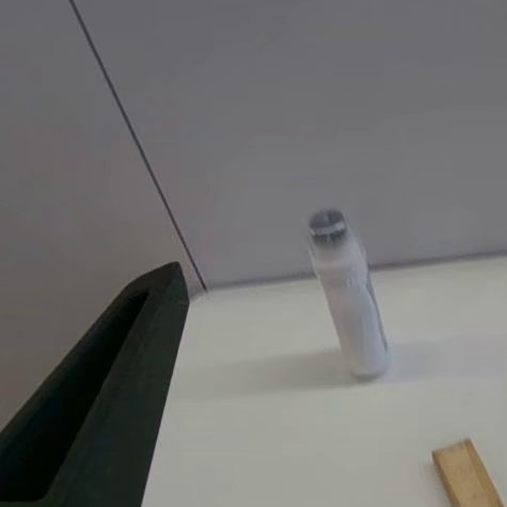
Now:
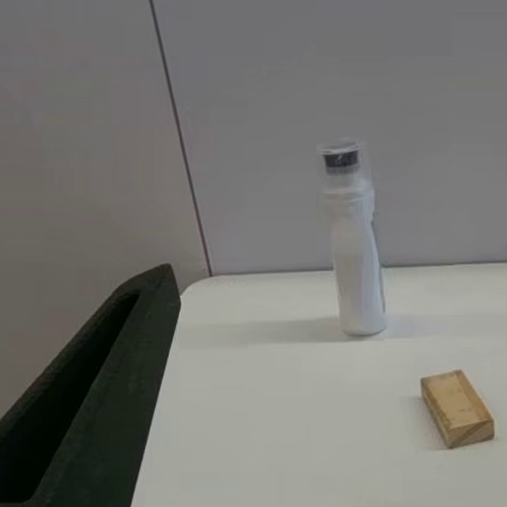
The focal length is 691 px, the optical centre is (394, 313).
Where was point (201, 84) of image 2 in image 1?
[160, 117]
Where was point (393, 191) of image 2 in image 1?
[380, 199]
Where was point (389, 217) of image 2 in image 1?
[378, 222]
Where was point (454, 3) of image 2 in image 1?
[429, 14]
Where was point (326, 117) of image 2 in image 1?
[300, 138]
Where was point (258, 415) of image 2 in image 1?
[281, 493]
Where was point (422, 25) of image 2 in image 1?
[395, 39]
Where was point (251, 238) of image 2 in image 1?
[239, 252]
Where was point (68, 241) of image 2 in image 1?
[52, 270]
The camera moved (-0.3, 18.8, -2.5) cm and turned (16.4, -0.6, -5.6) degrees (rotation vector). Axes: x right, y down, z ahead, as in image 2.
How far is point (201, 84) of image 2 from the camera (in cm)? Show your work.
Match in image 1: (160, 117)
Lens distortion: small
Corrected for the turn = (160, 117) rotated by (-16.4, 0.6, 5.6) degrees = (188, 299)
Disparity in y = 299 - 84 = 215 px
Pixels from centre = 299 - 313 = -14 px
Depth = (focal length * move down - pixels from centre * move ahead) / disparity = (691 * 18.8 - (-14) * (-2.5)) / 215 = (12990.8 - 35) / 215 = 12955.8 / 215 = 60.3 cm
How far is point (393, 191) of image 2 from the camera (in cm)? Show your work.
Match in image 1: (380, 199)
Lens distortion: small
Corrected for the turn = (380, 199) rotated by (-16.4, 0.6, 5.6) degrees = (389, 397)
Disparity in y = 397 - 191 = 206 px
Pixels from centre = 397 - 313 = 84 px
Depth = (focal length * move down - pixels from centre * move ahead) / disparity = (691 * 18.8 - 84 * (-2.5)) / 206 = (12990.8 - (-210)) / 206 = 13200.8 / 206 = 64.1 cm
